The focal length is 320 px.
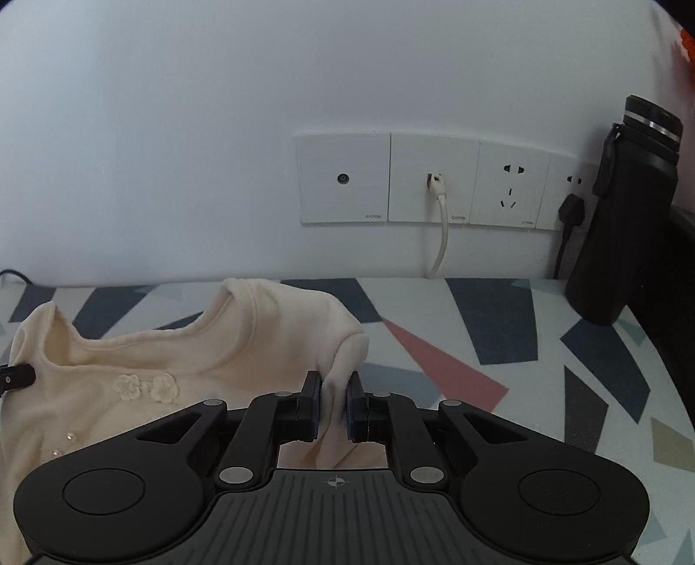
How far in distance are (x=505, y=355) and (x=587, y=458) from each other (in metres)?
0.23

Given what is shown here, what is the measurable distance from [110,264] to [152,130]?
0.614 feet

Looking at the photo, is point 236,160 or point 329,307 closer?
point 329,307

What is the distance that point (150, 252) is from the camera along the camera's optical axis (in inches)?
13.18

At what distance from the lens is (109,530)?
1.35 inches

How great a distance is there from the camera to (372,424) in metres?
0.09

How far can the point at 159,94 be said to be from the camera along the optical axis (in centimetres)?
22.6

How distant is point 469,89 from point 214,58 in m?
0.22

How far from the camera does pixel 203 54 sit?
8.08 inches

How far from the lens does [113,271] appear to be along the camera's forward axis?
351 millimetres

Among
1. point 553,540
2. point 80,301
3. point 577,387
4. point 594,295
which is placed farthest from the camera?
point 80,301

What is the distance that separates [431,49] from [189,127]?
0.745 ft

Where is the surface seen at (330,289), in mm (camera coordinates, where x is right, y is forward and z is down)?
(-2, 329, -15)

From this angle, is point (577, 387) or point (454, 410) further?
point (577, 387)

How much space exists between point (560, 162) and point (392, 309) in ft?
0.79

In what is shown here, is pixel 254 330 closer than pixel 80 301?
Yes

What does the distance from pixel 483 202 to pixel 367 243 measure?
0.413ft

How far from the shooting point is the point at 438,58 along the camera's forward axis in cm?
20.5

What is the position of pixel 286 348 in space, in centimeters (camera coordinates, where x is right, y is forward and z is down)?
(-2.1, 15.1, 2.1)

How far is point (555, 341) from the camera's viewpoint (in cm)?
26.0

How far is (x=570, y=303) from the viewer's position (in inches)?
11.66

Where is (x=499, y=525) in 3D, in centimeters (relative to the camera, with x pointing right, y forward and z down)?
(2.8, 4.0, 3.7)

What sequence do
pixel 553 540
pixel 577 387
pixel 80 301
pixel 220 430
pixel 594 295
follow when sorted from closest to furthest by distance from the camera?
pixel 553 540
pixel 220 430
pixel 577 387
pixel 594 295
pixel 80 301
